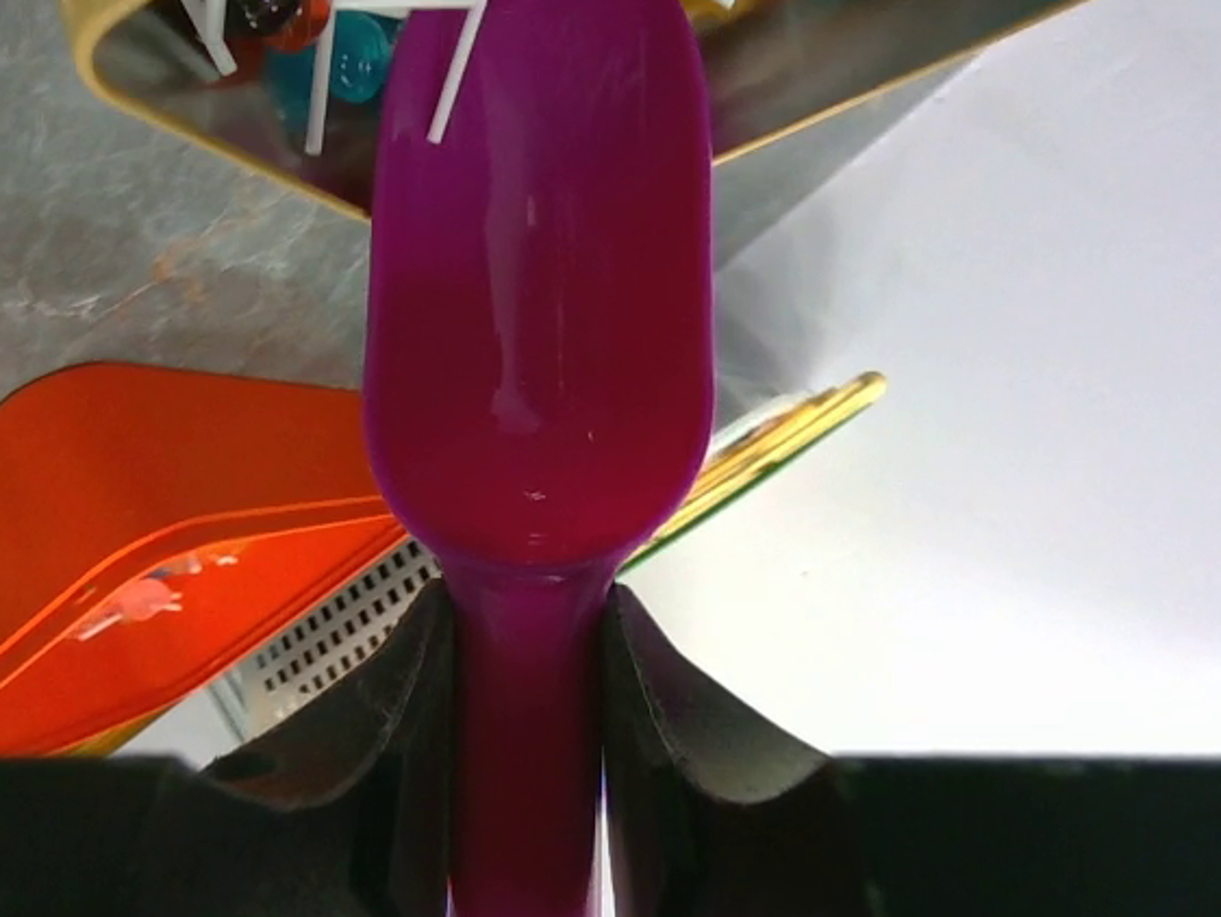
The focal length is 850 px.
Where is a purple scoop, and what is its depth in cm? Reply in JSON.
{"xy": [542, 372], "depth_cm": 11.1}
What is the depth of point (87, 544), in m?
0.21
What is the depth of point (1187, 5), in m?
0.42
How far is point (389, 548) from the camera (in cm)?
38.8
